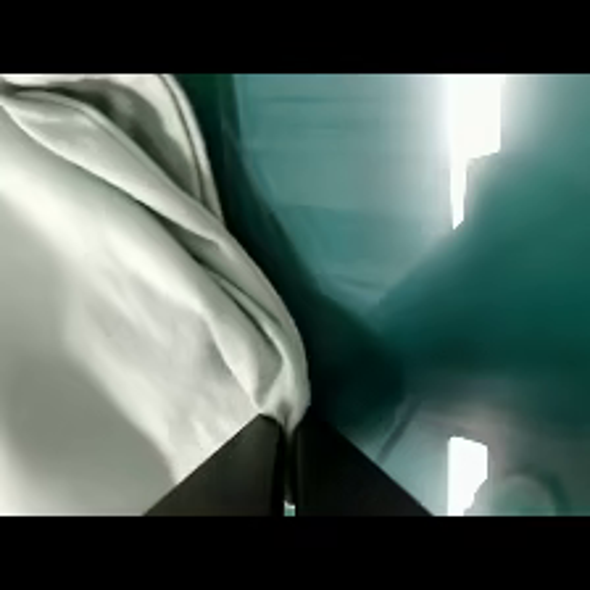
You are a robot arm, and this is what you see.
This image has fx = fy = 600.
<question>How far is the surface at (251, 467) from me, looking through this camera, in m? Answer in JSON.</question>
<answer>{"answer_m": 0.121}</answer>
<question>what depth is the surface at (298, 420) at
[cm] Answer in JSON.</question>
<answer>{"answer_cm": 14.7}</answer>
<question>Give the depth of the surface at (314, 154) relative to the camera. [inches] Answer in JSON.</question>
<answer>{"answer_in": 5.0}</answer>
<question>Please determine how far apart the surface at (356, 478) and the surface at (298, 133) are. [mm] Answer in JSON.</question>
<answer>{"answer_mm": 72}</answer>
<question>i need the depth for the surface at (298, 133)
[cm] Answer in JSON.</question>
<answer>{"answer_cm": 12.8}</answer>
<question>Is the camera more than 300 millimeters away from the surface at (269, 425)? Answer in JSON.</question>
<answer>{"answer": false}</answer>
